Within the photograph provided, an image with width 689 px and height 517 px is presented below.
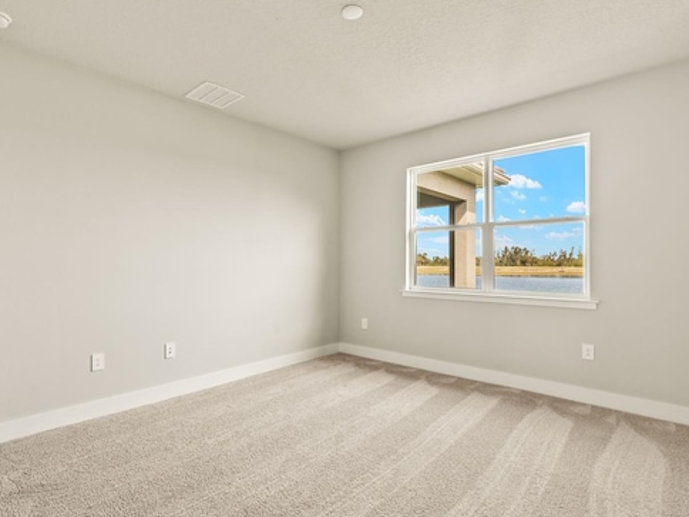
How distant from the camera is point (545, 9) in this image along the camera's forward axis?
2276mm

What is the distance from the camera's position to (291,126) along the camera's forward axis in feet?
13.0

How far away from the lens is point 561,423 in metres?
2.77

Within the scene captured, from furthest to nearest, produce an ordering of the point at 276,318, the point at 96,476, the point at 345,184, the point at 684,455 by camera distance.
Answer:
the point at 345,184 > the point at 276,318 > the point at 684,455 > the point at 96,476

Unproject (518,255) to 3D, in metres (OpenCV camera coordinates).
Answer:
(1.56, -0.02, 3.68)

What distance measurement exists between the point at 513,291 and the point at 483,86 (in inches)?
69.4

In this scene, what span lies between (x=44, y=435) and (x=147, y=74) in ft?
8.46

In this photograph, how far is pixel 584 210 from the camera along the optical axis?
3339 mm

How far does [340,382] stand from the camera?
11.7ft

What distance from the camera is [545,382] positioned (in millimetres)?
3385

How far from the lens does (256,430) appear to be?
2.49 m

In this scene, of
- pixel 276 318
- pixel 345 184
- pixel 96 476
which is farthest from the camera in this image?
pixel 345 184

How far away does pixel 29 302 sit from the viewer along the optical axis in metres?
2.31

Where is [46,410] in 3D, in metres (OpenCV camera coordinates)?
(-1.98, 1.01, 2.37)

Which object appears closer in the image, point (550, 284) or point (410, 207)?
point (550, 284)

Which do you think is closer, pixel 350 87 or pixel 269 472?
pixel 269 472

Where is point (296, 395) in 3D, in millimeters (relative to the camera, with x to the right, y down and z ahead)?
(-411, 1149, 3186)

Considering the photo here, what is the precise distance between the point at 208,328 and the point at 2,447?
1585 millimetres

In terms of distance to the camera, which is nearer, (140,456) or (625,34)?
(140,456)

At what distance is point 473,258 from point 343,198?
172cm

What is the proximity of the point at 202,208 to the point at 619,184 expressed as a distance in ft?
10.9

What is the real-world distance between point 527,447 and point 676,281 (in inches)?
64.4

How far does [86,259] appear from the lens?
259 centimetres
